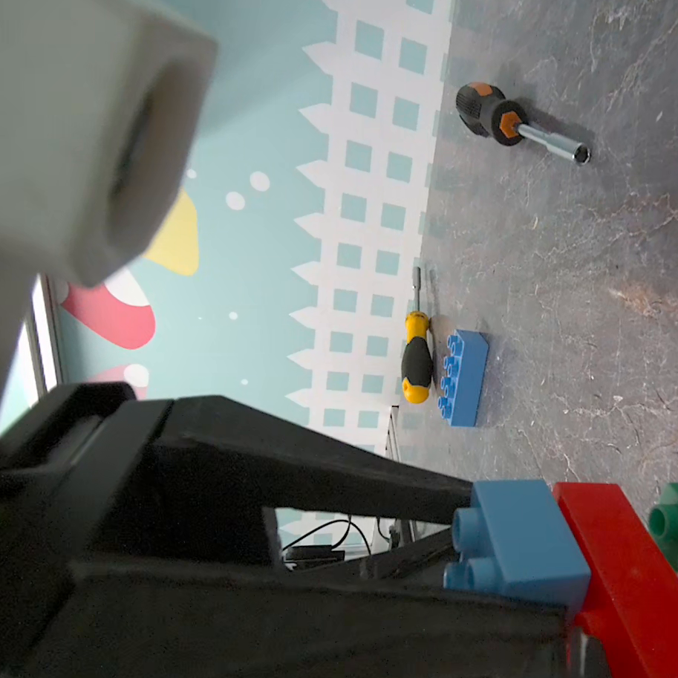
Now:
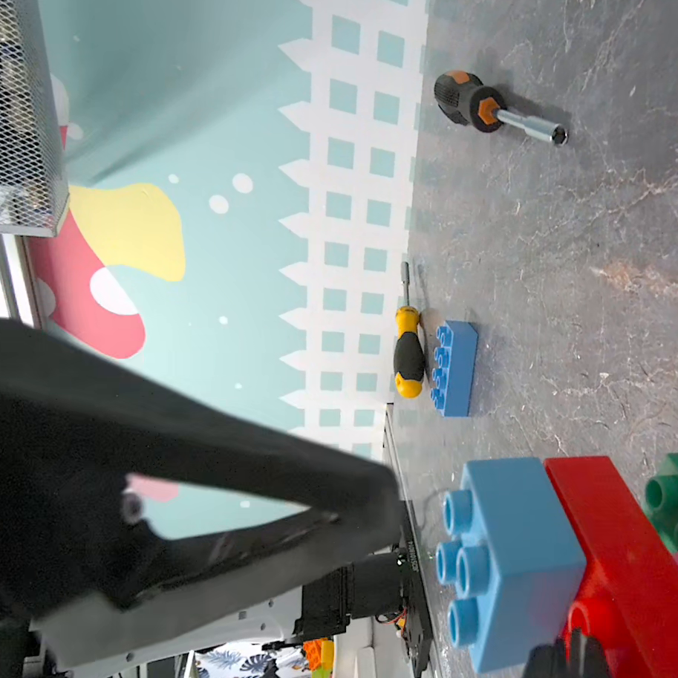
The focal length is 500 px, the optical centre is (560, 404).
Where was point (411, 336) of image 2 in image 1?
[419, 341]
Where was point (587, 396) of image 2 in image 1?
[600, 418]
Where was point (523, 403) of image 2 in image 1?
[533, 418]
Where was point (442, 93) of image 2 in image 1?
[464, 104]
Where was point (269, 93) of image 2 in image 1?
[291, 94]
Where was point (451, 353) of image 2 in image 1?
[460, 363]
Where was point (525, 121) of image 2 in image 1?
[547, 137]
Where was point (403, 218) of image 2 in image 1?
[417, 223]
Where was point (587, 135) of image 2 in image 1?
[611, 156]
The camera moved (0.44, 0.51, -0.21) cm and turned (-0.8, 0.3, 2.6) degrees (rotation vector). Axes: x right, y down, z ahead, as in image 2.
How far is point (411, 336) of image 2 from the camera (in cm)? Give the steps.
In image 1: (419, 341)
Lens distortion: small
Without the rotation = (419, 341) rotated by (0.8, -0.3, -2.6) degrees = (413, 340)
Shift in y = 340 - 336 = 4 px, too small to triangulate
Depth ≈ 55.1 cm
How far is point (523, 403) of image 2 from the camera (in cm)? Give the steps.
In image 1: (533, 418)
Lens distortion: small
Without the rotation = (533, 418) rotated by (0.8, -0.3, -2.6) degrees = (531, 412)
Shift in y = 412 - 403 = 9 px, too small to triangulate
Depth ≈ 29.6 cm
